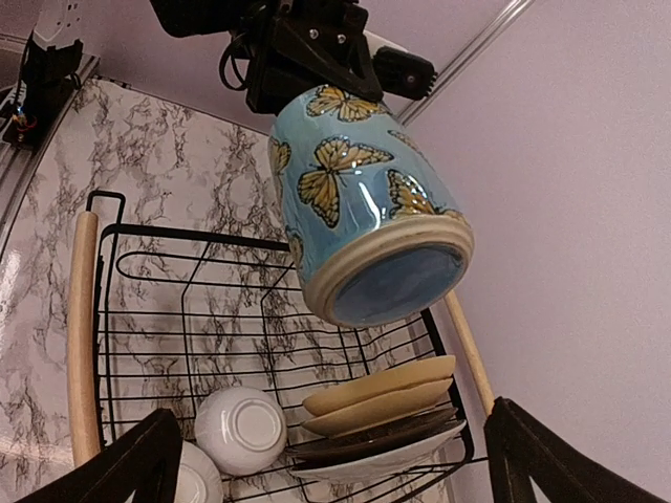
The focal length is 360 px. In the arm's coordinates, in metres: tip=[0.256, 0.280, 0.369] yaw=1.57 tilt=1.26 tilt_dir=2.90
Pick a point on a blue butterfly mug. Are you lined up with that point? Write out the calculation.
Blue butterfly mug: pixel (381, 236)
Going straight down, the gripper lands at: (139, 468)
Offset right in the picture ≈ 0.007 m
Offset up in the picture ≈ 0.065 m
Picture right, in the arm's axes = (cos(yaw), sin(yaw)) = (cos(1.57), sin(1.57)) = (0.001, 1.000)
Picture up, in the arm's axes = (-sin(yaw), cos(yaw)) = (-1.000, 0.001)
Move = offset right * picture right + offset up * picture up = 0.007 * (0.001, 1.000) + 0.065 * (-1.000, 0.001) = (-0.065, 0.007) m
New position = tip + move = (0.256, 0.280) + (-0.065, 0.007) = (0.191, 0.287) m
Distance to move = sqrt((-0.065)^2 + 0.007^2) = 0.065 m
Lined up (within 0.02 m)? 0.065 >= 0.02, so no
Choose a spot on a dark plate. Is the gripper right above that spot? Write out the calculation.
Dark plate: pixel (404, 432)
Going straight down, the gripper lands at: (139, 468)
Offset right in the picture ≈ 0.194 m
Offset up in the picture ≈ 0.047 m
Picture right, in the arm's axes = (cos(yaw), sin(yaw)) = (cos(1.57), sin(1.57)) = (0.001, 1.000)
Picture up, in the arm's axes = (-sin(yaw), cos(yaw)) = (-1.000, 0.001)
Move = offset right * picture right + offset up * picture up = 0.194 * (0.001, 1.000) + 0.047 * (-1.000, 0.001) = (-0.047, 0.194) m
New position = tip + move = (0.256, 0.280) + (-0.047, 0.194) = (0.209, 0.474) m
Distance to move = sqrt((-0.047)^2 + 0.194^2) = 0.200 m
Lined up (within 0.02 m)? 0.200 >= 0.02, so no
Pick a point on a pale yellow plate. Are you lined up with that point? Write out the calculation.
Pale yellow plate: pixel (411, 374)
Going straight down, the gripper lands at: (139, 468)
Offset right in the picture ≈ 0.208 m
Offset up in the picture ≈ 0.108 m
Picture right, in the arm's axes = (cos(yaw), sin(yaw)) = (cos(1.57), sin(1.57)) = (0.001, 1.000)
Picture up, in the arm's axes = (-sin(yaw), cos(yaw)) = (-1.000, 0.001)
Move = offset right * picture right + offset up * picture up = 0.208 * (0.001, 1.000) + 0.108 * (-1.000, 0.001) = (-0.108, 0.208) m
New position = tip + move = (0.256, 0.280) + (-0.108, 0.208) = (0.148, 0.488) m
Distance to move = sqrt((-0.108)^2 + 0.208^2) = 0.234 m
Lined up (within 0.02 m)? 0.234 >= 0.02, so no
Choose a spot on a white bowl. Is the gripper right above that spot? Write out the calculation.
White bowl: pixel (241, 423)
Going straight down, the gripper lands at: (139, 468)
Offset right in the picture ≈ 0.089 m
Offset up in the picture ≈ 0.066 m
Picture right, in the arm's axes = (cos(yaw), sin(yaw)) = (cos(1.57), sin(1.57)) = (0.001, 1.000)
Picture up, in the arm's axes = (-sin(yaw), cos(yaw)) = (-1.000, 0.001)
Move = offset right * picture right + offset up * picture up = 0.089 * (0.001, 1.000) + 0.066 * (-1.000, 0.001) = (-0.066, 0.089) m
New position = tip + move = (0.256, 0.280) + (-0.066, 0.089) = (0.190, 0.369) m
Distance to move = sqrt((-0.066)^2 + 0.089^2) = 0.111 m
Lined up (within 0.02 m)? 0.111 >= 0.02, so no
